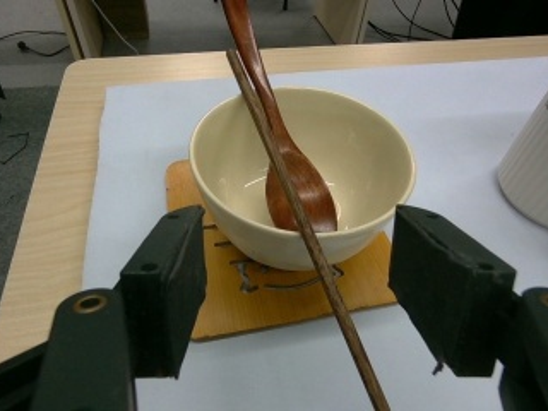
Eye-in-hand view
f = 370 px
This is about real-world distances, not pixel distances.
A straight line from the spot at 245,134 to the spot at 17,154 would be 1.29 m long.
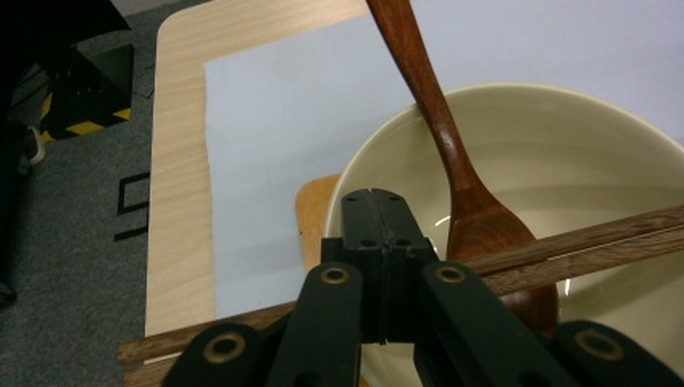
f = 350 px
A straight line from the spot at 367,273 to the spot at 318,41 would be 0.21 m long.
